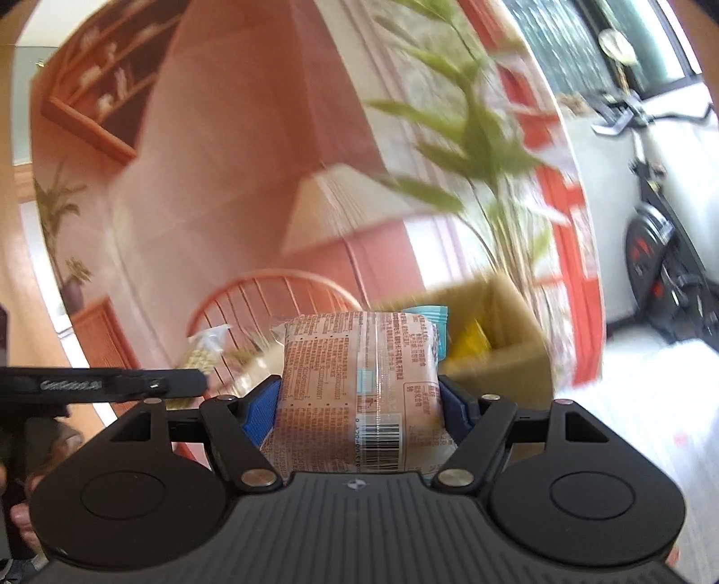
**Are the camera and pixel <131, 296> less than 140 centimetres apart? Write 1 for yes and 0 for no.**
1

**Order pixel <506, 389> and pixel <209, 431> by distance to the camera: which is closest?**
pixel <209, 431>

**What's the distance from my viewpoint to pixel <193, 210>, in centimetres? Number only.**
58.4

**From this vantage point, how far off is pixel <360, 411>, in centimetres? Number only.**
11.3

**Estimate the distance from the camera to pixel <537, 144>. Use centimetres. Number only.**
53.3

**Is pixel <419, 193> out past 24 centimetres from the camera? Write 1 for yes and 0 for no.**
1

